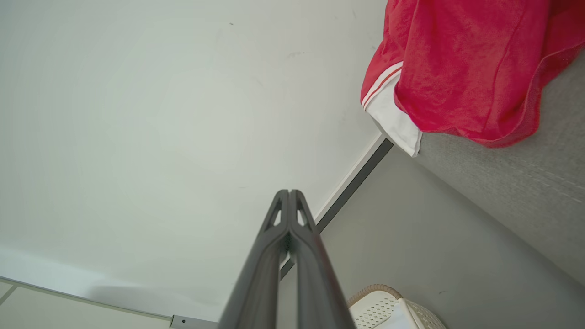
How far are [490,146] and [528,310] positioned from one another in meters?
0.372

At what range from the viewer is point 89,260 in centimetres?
84.6

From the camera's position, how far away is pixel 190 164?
2.298 feet

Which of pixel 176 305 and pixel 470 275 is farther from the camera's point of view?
pixel 176 305

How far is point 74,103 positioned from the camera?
56.9 centimetres

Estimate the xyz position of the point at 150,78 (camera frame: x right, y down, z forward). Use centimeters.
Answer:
(-36.5, -26.6, 56.6)

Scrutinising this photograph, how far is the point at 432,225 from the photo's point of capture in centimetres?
53.5

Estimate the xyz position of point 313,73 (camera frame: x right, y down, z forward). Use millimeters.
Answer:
(57, -297, 610)

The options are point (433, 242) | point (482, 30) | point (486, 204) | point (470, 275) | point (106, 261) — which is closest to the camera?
point (482, 30)

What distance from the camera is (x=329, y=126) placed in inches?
27.42

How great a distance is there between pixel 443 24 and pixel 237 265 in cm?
98.9

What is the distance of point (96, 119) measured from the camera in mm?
599

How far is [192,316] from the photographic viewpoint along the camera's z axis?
1111 millimetres

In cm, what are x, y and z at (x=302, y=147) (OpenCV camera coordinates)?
(3.2, -11.0, 72.1)

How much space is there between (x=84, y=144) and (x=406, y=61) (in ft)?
2.697

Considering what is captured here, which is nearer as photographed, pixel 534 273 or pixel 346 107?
pixel 534 273

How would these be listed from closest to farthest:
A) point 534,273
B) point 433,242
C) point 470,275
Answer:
point 534,273 → point 470,275 → point 433,242

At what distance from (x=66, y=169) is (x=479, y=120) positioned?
96.6 centimetres

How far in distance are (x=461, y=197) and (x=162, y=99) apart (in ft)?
2.570

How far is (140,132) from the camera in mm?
632

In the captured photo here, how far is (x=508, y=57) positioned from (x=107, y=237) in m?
1.099

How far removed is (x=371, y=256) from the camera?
656 mm

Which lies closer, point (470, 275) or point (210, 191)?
point (470, 275)
